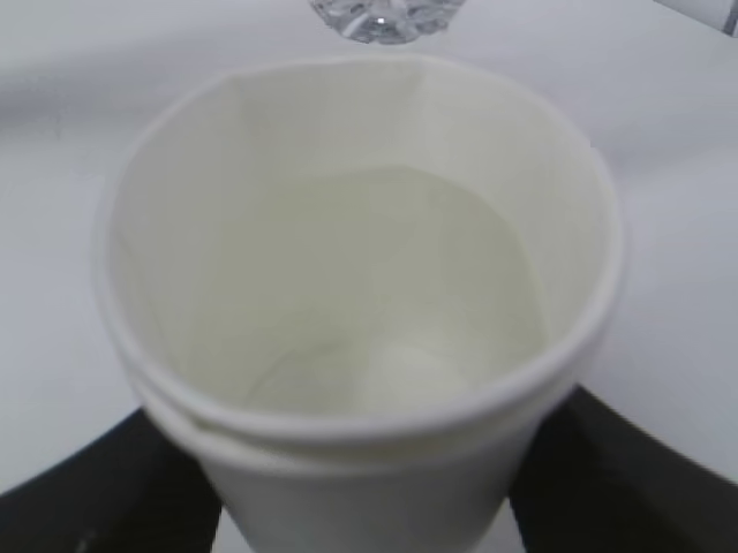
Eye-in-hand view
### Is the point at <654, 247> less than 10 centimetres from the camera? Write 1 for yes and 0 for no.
0

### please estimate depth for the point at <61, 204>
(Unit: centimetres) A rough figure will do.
Its depth is about 31 centimetres.

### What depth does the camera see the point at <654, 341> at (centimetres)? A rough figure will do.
Close to 23 centimetres.

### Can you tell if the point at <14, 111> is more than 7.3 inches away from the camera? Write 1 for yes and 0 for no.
1

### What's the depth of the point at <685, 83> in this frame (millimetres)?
It's about 370 millimetres away.

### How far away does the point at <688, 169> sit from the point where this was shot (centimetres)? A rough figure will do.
Roughly 31 centimetres from the viewpoint.

